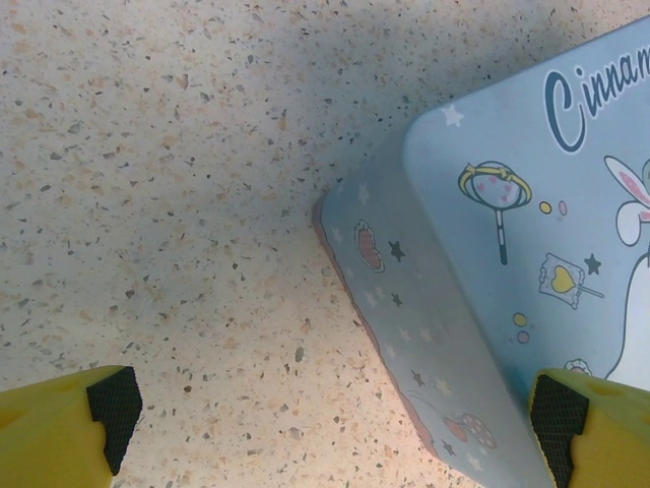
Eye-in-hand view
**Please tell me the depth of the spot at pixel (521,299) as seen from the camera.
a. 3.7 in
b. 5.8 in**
a

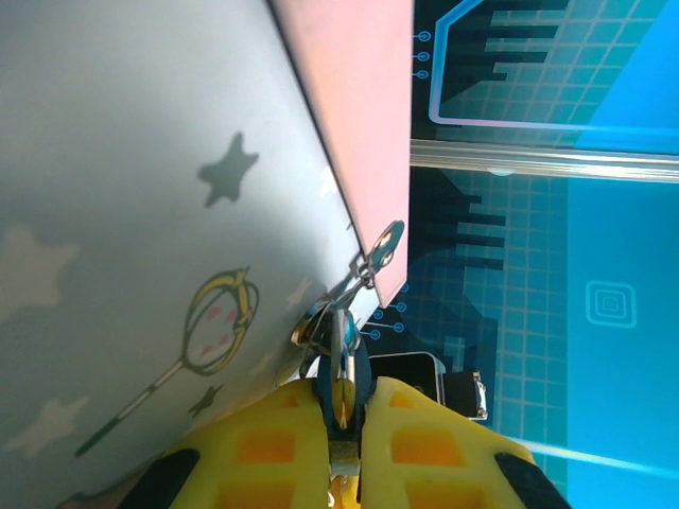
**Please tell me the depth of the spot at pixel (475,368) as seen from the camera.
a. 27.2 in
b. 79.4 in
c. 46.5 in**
a

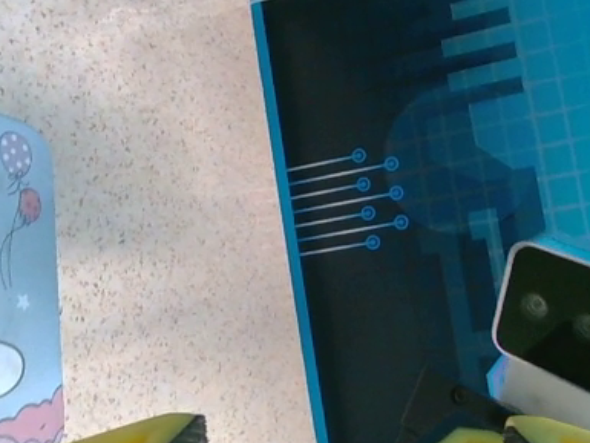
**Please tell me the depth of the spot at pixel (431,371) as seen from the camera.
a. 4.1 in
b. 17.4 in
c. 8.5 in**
c

